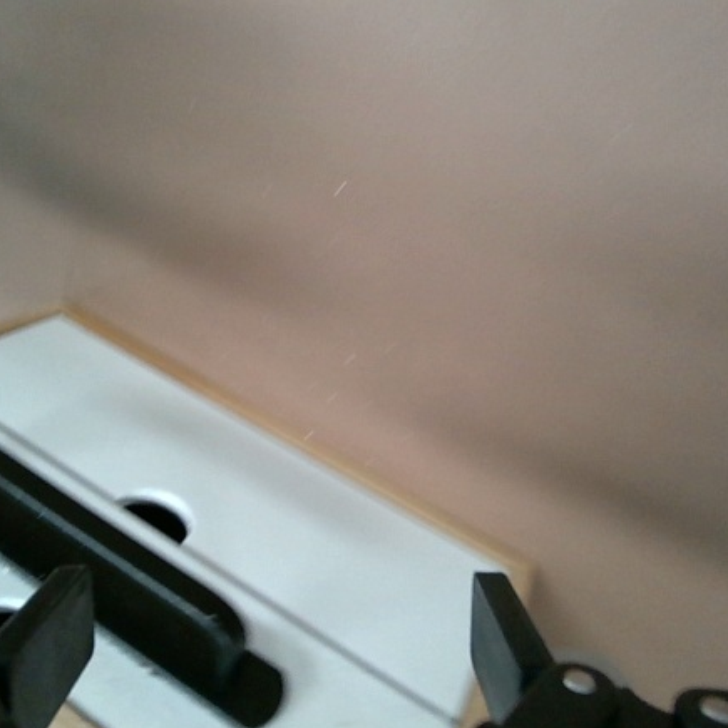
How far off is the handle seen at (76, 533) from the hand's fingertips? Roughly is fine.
~0.13 m
